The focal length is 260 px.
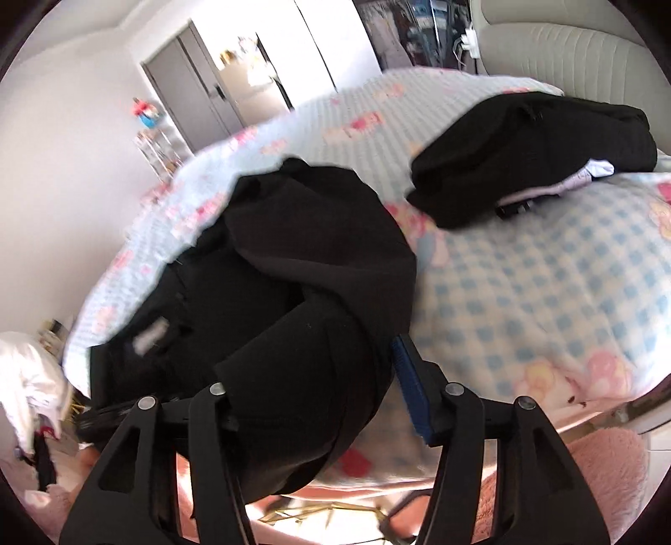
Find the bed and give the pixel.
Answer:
(545, 260)

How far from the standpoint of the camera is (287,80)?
1605mm

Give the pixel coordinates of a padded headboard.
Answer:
(565,58)

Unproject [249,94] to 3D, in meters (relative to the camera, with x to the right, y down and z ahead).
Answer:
(-0.766, -1.644, 1.814)

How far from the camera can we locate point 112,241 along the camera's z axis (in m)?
1.804

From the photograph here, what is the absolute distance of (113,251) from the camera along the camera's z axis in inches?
71.21

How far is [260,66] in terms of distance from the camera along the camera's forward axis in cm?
156.0

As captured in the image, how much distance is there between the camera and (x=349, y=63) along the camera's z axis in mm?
1447

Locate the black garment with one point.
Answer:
(302, 260)

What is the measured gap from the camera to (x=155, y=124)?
2.088 metres

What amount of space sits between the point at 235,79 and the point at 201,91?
2.329ft

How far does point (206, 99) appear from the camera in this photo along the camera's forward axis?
2.112 m

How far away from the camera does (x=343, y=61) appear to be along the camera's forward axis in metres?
1.439

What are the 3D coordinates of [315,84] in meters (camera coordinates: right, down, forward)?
(-0.146, -1.499, 1.610)
